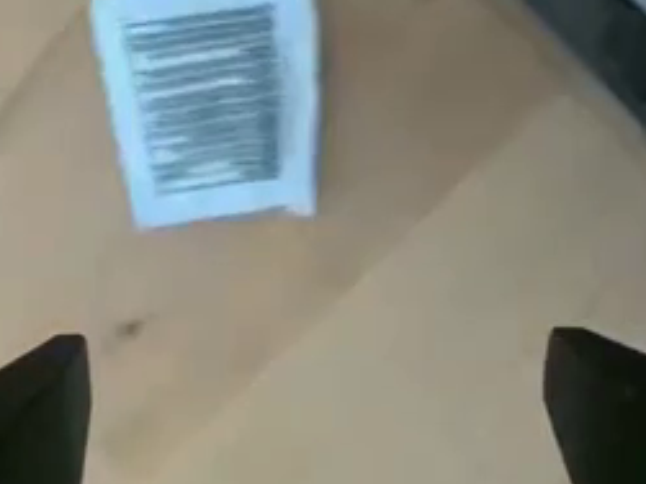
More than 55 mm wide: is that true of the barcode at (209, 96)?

No.

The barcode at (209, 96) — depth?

189 mm.

